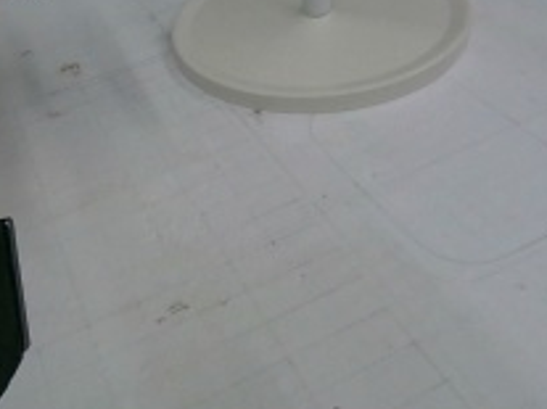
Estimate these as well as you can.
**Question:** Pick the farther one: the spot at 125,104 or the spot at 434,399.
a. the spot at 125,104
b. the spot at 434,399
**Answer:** a

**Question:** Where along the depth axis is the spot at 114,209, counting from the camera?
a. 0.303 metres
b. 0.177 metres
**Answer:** a

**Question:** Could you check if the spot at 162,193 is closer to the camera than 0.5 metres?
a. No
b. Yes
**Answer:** b

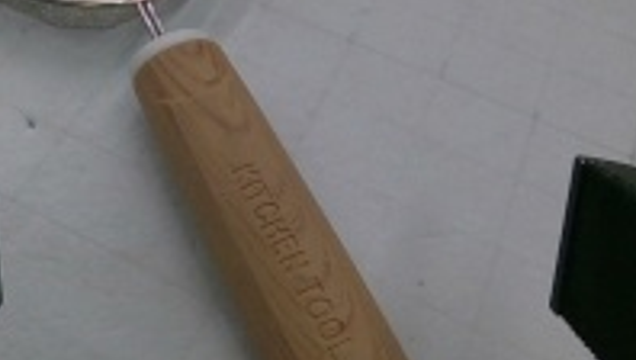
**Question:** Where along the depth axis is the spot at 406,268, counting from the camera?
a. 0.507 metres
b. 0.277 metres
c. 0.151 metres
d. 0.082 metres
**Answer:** c

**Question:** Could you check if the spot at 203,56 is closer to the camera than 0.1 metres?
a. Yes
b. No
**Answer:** b

